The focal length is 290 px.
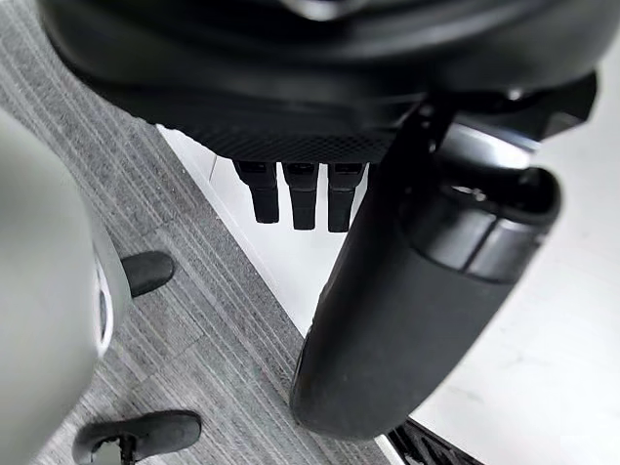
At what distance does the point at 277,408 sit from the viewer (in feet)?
1.918

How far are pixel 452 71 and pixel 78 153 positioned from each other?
2.101ft

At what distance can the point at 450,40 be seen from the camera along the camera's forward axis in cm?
4.0

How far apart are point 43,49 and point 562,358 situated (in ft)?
2.521

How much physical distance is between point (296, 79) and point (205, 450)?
26.59 inches

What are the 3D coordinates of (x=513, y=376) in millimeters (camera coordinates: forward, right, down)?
(154, 113, 80)

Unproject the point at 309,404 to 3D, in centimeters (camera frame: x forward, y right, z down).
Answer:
(6.7, 0.0, 4.0)

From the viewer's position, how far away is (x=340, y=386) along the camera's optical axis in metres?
0.060

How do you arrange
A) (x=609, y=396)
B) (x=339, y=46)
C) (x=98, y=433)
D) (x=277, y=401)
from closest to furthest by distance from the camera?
(x=339, y=46) → (x=609, y=396) → (x=98, y=433) → (x=277, y=401)

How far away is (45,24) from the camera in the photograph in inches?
1.96

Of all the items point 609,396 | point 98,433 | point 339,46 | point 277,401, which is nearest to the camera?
point 339,46

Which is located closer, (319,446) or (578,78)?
(578,78)

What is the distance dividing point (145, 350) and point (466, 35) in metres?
0.616

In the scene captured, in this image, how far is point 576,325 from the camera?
0.108 metres

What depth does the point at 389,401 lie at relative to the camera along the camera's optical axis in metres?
0.062

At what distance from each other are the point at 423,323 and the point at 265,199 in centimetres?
11.1

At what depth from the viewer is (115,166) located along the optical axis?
1.763 ft

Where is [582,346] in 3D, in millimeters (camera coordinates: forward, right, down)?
(110, 110, 46)

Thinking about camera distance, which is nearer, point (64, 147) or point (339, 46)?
point (339, 46)

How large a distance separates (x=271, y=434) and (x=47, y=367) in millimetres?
539

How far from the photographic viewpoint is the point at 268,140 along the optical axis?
71mm

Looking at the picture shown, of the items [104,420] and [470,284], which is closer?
[470,284]

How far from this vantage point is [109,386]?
1.632 ft
